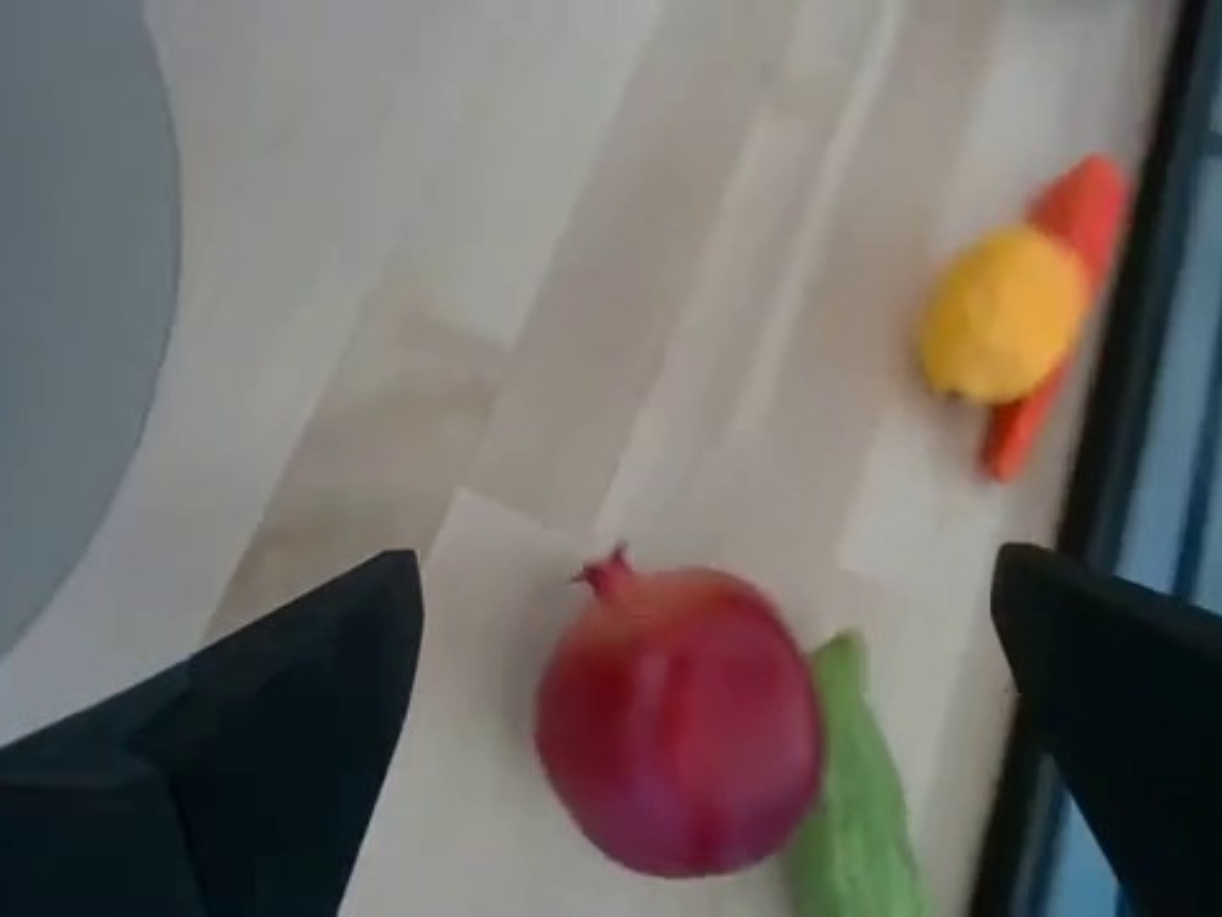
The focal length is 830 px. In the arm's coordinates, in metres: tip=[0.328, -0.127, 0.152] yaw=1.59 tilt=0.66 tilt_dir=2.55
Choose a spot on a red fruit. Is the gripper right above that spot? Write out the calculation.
Red fruit: pixel (678, 737)
Where the gripper would land: (446, 596)
Offset right in the picture ~ 0.043 m
Offset up in the picture ~ -0.034 m
Picture right, in the arm's axes = (cos(yaw), sin(yaw)) = (cos(1.59), sin(1.59)) = (-0.019, 1.000)
Picture up, in the arm's axes = (-sin(yaw), cos(yaw)) = (-1.000, -0.019)
Move = offset right * picture right + offset up * picture up = 0.043 * (-0.019, 1.000) + (-0.034) * (-1.000, -0.019) = (0.033, 0.044) m
Target = tip + move = (0.328, -0.127) + (0.033, 0.044) = (0.361, -0.083) m
Distance to move = sqrt(0.033**2 + 0.044**2) = 0.055 m
Lined up (within 0.02 m)? 0.055 >= 0.02, so no
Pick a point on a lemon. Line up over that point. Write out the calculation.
Lemon: pixel (999, 329)
Where the gripper would land: (446, 596)
Offset right in the picture ~ 0.190 m
Offset up in the picture ~ 0.095 m
Picture right, in the arm's axes = (cos(yaw), sin(yaw)) = (cos(1.59), sin(1.59)) = (-0.019, 1.000)
Picture up, in the arm's axes = (-sin(yaw), cos(yaw)) = (-1.000, -0.019)
Move = offset right * picture right + offset up * picture up = 0.190 * (-0.019, 1.000) + 0.095 * (-1.000, -0.019) = (-0.099, 0.188) m
Target = tip + move = (0.328, -0.127) + (-0.099, 0.188) = (0.229, 0.061) m
Distance to move = sqrt((-0.099)**2 + 0.188**2) = 0.212 m
Lined up to begin with (within 0.02 m)? 0.212 >= 0.02, so no
